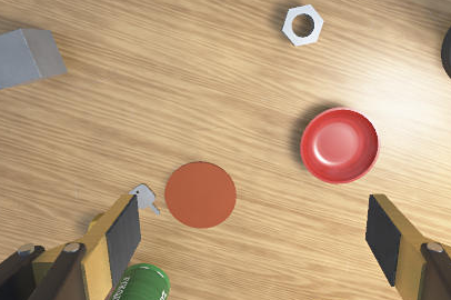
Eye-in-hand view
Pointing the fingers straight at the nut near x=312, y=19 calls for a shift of 6.3 cm to the right and 9.7 cm up.
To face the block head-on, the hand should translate 22.6 cm to the left and 6.0 cm up.
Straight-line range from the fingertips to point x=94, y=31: 31.4 cm.
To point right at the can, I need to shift 13.0 cm to the left and 20.6 cm down.
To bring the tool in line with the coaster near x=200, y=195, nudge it left.
